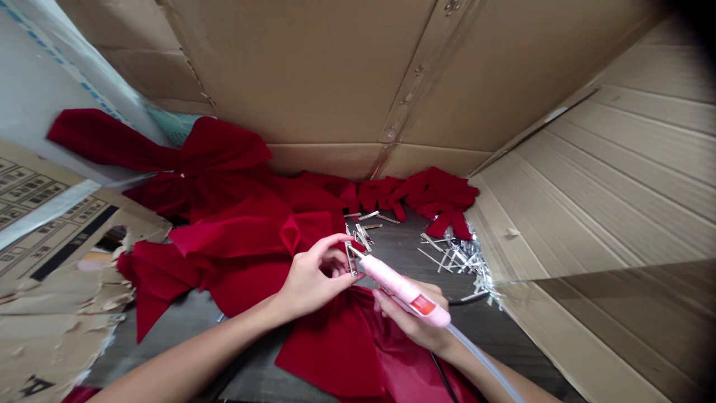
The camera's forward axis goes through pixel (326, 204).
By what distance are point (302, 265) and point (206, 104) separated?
36.5cm

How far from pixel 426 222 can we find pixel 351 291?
0.31 meters

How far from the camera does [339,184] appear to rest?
0.51 m

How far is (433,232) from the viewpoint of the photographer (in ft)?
1.40

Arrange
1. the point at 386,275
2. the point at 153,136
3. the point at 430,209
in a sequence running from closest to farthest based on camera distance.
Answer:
the point at 386,275 → the point at 153,136 → the point at 430,209

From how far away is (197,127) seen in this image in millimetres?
295

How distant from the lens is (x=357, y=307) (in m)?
0.27

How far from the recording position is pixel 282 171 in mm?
451

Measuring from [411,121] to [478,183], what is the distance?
0.937ft

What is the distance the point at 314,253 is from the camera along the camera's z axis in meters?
0.21

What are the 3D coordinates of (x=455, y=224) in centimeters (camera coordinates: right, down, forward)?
(30.5, 6.4, 42.7)

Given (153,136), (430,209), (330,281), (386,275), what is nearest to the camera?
(386,275)

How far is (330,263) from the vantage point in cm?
26.4

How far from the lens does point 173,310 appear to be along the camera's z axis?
0.28 m

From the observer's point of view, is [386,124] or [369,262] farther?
[386,124]

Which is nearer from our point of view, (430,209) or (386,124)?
(386,124)

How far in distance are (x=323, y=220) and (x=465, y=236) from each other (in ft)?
1.08

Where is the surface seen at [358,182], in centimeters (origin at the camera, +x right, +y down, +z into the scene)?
(9.5, -8.6, 54.6)

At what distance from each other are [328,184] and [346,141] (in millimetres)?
153

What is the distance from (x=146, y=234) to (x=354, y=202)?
433 millimetres

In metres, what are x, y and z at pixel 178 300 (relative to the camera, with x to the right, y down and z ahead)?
(-0.235, 0.202, 0.288)

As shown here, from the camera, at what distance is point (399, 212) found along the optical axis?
45.8 cm
